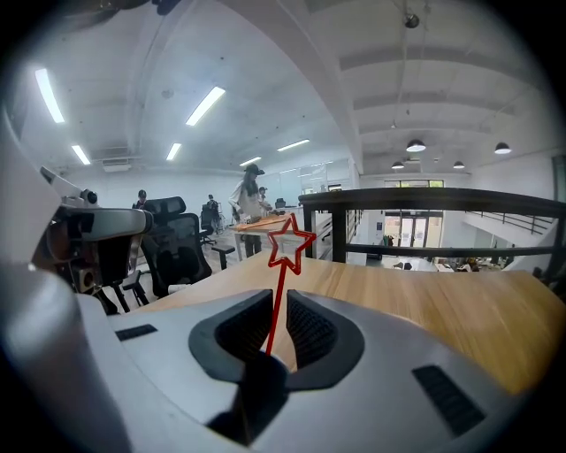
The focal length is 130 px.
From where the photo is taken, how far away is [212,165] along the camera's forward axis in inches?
233.60

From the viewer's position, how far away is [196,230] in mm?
1056

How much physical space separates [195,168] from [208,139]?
168.3 cm

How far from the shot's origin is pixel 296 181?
5692 millimetres

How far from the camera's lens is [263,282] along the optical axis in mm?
459

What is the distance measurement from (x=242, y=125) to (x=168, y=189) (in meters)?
3.90

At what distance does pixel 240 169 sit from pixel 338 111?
6.52 metres

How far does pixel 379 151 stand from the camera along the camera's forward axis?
5372 millimetres

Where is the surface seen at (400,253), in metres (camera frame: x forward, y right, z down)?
(0.480, 0.529, 0.133)

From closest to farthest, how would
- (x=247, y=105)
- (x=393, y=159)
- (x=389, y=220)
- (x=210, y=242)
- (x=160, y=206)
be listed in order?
(x=160, y=206) → (x=247, y=105) → (x=210, y=242) → (x=393, y=159) → (x=389, y=220)

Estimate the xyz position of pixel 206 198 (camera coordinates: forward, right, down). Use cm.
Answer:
(566.3, -355.3, -118.2)

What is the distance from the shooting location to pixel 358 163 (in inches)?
168.12

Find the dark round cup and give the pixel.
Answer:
(253, 396)

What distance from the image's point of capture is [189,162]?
5035 millimetres

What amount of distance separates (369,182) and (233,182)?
24.169 feet

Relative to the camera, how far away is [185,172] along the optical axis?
4893mm

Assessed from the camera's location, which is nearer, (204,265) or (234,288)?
(234,288)

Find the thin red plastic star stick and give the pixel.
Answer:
[277, 311]

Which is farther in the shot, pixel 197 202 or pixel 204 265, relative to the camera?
pixel 197 202
